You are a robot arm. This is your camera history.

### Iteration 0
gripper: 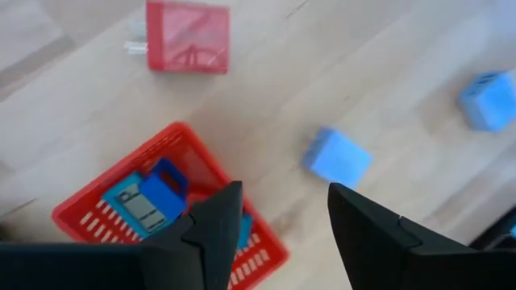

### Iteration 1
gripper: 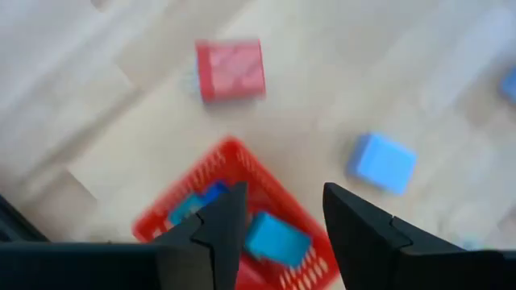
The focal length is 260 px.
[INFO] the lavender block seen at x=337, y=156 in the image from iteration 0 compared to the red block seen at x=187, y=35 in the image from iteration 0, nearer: the red block
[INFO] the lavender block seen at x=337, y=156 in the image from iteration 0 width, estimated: 61 millimeters
